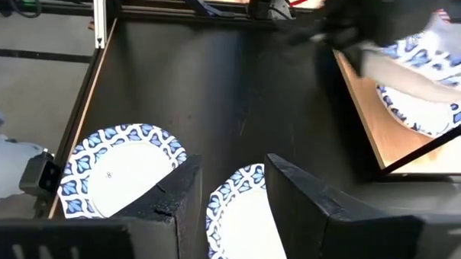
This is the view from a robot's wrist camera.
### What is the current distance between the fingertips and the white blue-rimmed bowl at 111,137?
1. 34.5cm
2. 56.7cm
1. 34.5cm

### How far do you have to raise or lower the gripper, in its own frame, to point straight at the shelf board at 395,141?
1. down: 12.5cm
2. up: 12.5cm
1. down: 12.5cm

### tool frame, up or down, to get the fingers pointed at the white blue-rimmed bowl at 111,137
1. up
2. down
2. down

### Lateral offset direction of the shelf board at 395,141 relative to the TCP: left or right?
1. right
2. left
1. right

